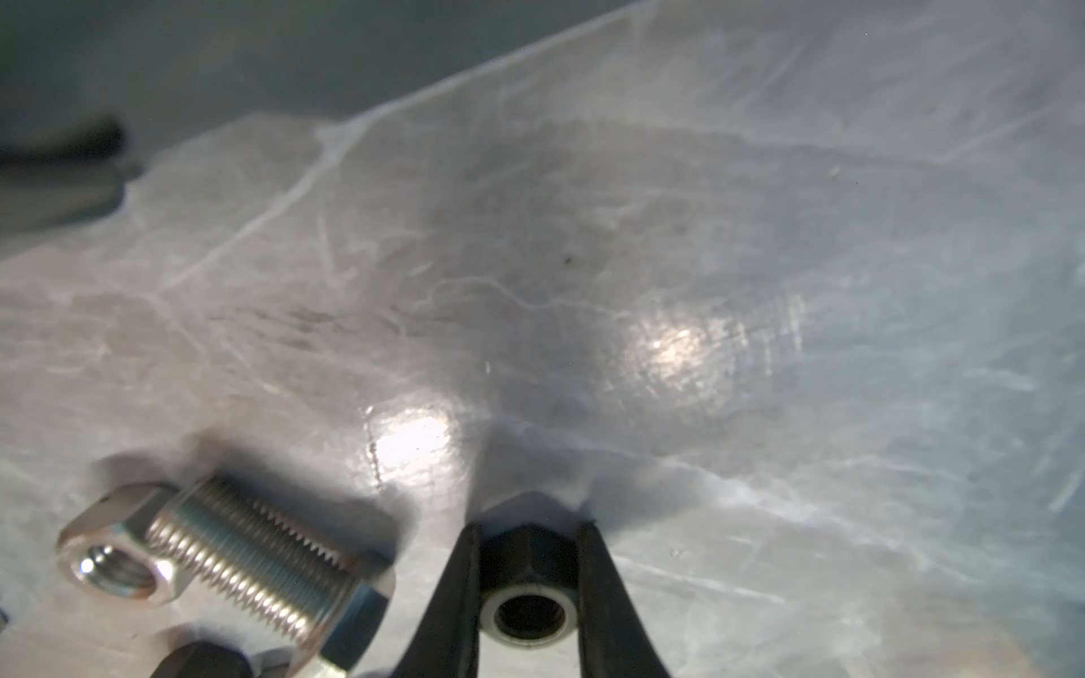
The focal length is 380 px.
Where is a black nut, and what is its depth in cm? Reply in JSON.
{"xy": [529, 559], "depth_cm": 8.5}
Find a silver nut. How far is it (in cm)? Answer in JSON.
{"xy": [107, 561], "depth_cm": 8.7}
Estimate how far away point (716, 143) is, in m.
0.063
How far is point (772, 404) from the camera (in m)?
0.082
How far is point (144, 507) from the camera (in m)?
0.084
